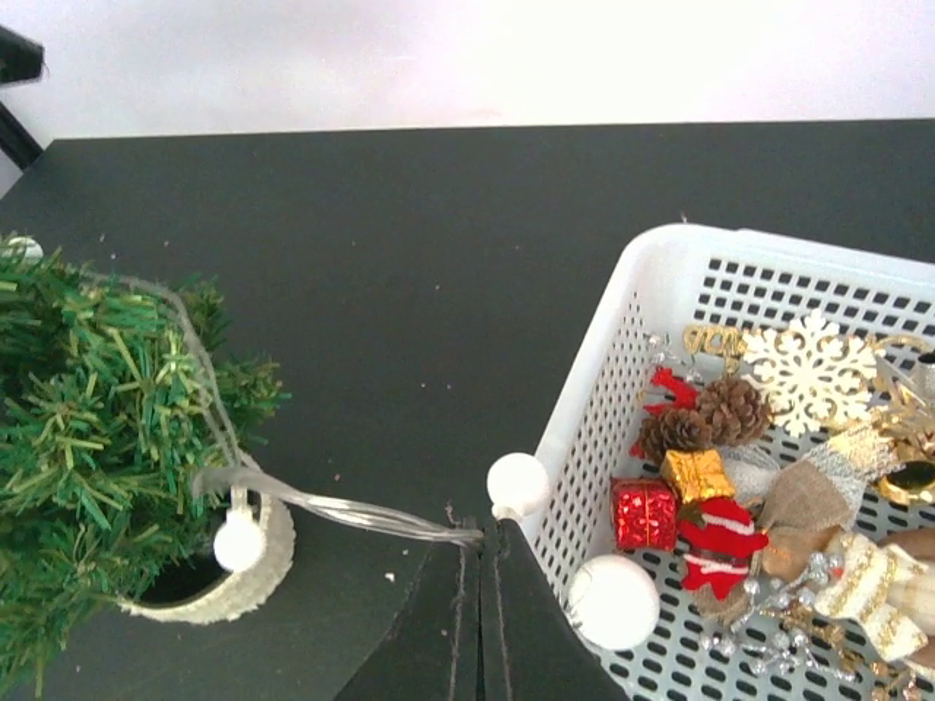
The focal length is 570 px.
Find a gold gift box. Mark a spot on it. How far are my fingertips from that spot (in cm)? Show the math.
Where the fingertips would meet: pixel (478, 551), depth ≈ 9.6 cm
Gold gift box: pixel (697, 473), depth ≈ 33.5 cm
Forward = object depth − fingertip depth = 33.5 − 9.6 = 23.9 cm
Right of the fingertips ≈ 13.6 cm
Down from the fingertips ≈ 3.8 cm
Distance = √(forward² + right² + down²) = √(23.9² + 13.6² + 3.8²) = 27.8 cm
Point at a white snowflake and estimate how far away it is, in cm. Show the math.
Pixel: (807, 373)
Opposite edges: (796, 319), (832, 427)
Span in the image = √((832 − 796)² + (427 − 319)²) = 114 px
Physical span ≈ 7.6 cm
Depth = focal length × physical span ÷ span in the image = 570 × 7.6 ÷ 114 = 38.0 cm
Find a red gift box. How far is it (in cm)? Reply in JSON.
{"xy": [643, 514], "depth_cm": 32.6}
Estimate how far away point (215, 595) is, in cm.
31.9
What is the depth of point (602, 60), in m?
0.544
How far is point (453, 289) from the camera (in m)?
0.503
